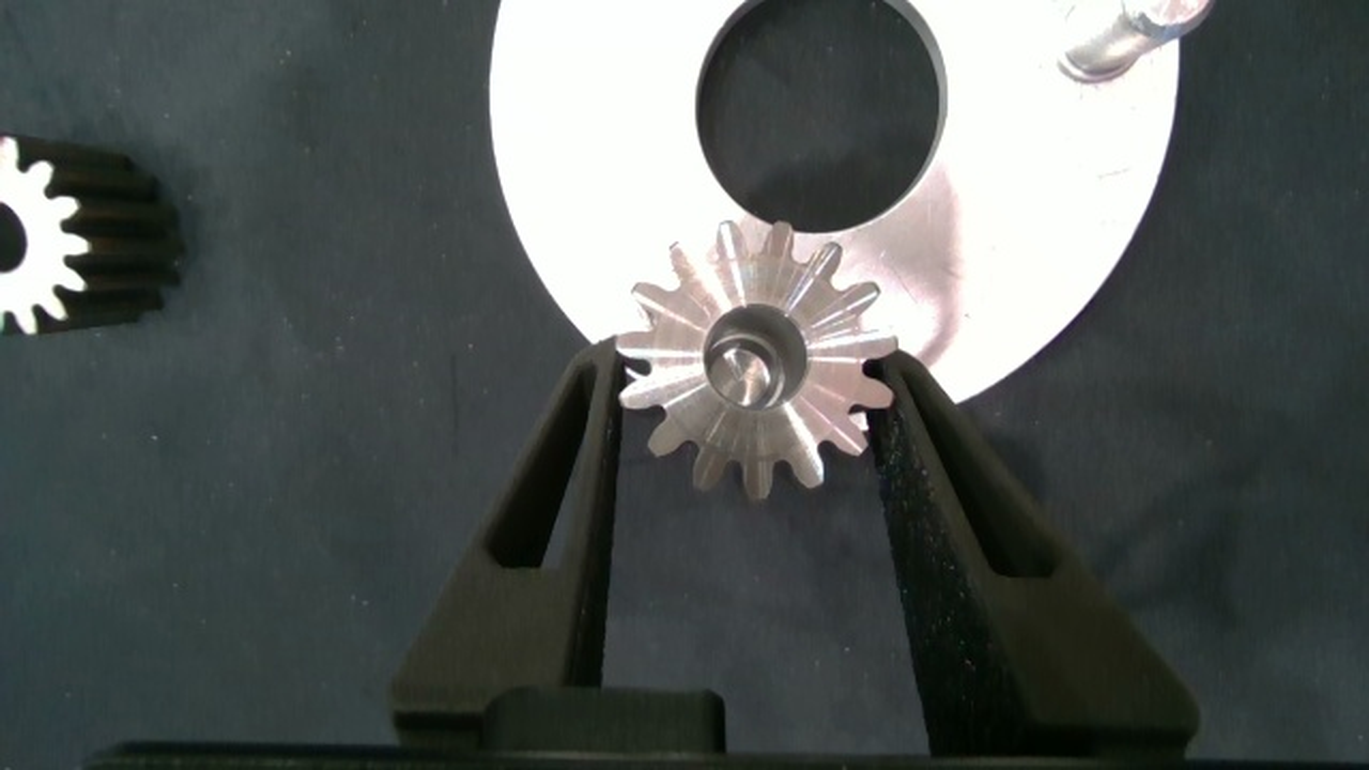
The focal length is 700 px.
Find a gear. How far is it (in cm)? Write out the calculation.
Location: (758, 343)
Edge pixels: (656, 455), (833, 287)
Apparent size = sqrt((833 - 656)^2 + (455 - 287)^2) = 244 px
Physical size ≈ 3.8 cm
Depth = focal length * physical size / apparent size = 700 * 3.8 / 244 = 10.9 cm
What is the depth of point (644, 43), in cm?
14.0
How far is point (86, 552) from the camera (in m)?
0.184
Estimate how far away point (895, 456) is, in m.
0.106
